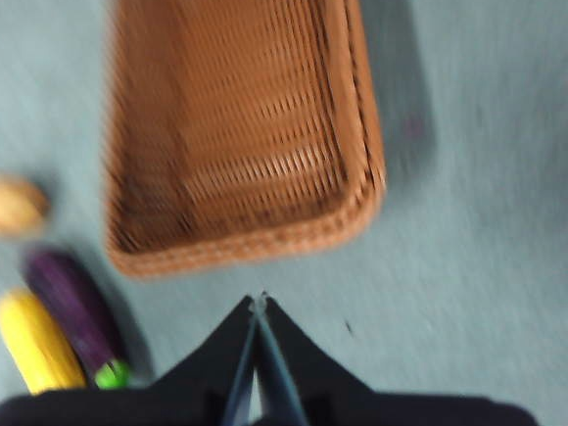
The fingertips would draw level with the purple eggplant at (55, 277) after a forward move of 9 in.
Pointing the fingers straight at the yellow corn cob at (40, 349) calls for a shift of 7 in left and 6 in down.
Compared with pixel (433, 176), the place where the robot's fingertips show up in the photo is lower.
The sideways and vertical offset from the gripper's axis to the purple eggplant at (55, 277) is 7 in left and 4 in down.
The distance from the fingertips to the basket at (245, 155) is 8 in.
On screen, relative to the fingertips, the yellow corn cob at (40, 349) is lower.
